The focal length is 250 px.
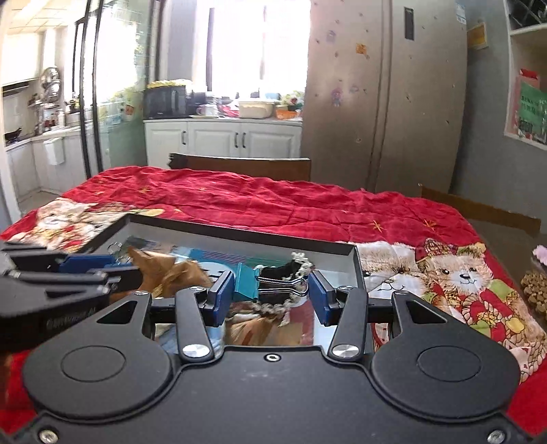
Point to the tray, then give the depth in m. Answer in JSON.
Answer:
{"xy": [239, 235], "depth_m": 0.310}

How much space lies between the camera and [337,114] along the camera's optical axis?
1234 millimetres

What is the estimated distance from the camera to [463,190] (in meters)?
1.131

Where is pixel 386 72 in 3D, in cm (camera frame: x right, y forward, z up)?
(58.8, 107.0, 73.8)

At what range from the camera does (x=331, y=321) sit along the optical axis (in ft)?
0.311

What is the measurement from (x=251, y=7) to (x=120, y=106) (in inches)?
57.28

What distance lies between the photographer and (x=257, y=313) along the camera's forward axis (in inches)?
8.50

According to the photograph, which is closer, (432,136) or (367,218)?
(367,218)

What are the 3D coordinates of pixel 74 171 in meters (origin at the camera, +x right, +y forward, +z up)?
(-2.119, 2.091, 0.463)

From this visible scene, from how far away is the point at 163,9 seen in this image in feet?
5.552

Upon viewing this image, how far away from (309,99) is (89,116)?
1.574 metres

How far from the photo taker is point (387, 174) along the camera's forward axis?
50.63 inches

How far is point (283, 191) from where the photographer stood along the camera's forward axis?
525 mm

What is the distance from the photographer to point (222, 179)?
560mm

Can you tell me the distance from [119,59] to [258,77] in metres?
1.252

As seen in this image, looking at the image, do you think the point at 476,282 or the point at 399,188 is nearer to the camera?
the point at 476,282

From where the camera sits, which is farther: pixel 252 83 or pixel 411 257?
pixel 252 83

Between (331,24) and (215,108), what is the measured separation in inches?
44.44
